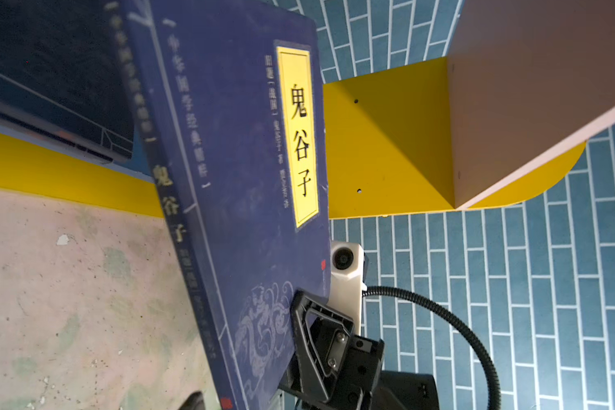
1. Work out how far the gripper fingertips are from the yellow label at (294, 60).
156 mm
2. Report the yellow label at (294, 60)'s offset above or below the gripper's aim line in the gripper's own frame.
Up by 104 mm
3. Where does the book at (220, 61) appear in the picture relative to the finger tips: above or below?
Above
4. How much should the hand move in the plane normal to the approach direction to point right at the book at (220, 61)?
Left by 22 mm; up by 97 mm
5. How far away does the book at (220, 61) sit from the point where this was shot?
98 mm
